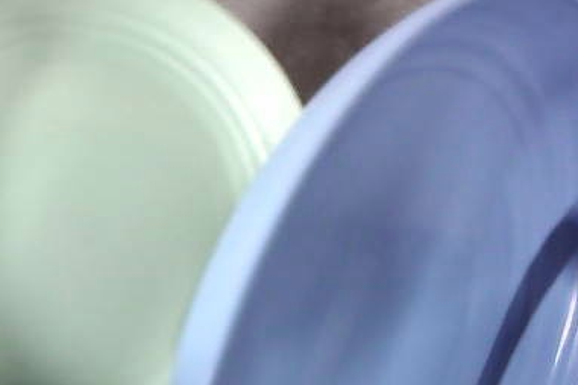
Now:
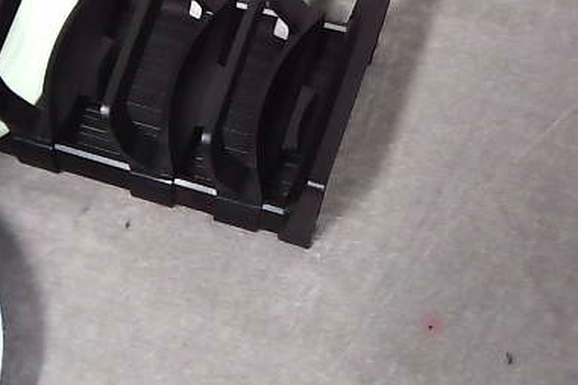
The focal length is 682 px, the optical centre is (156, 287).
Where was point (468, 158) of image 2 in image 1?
out of view
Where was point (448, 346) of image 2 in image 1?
out of view
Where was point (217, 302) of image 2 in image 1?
out of view
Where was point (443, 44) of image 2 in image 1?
out of view
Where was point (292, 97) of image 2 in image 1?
out of view
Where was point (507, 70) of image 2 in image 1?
out of view
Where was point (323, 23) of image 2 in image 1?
out of view
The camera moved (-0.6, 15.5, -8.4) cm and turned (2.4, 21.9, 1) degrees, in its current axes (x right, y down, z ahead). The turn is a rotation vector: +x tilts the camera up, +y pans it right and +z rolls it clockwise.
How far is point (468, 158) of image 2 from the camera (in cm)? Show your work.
In image 1: out of view, so can't triangulate
Estimated depth ≈ 34.9 cm
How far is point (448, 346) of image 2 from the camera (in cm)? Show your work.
In image 1: out of view, so can't triangulate
Estimated depth ≈ 33.0 cm
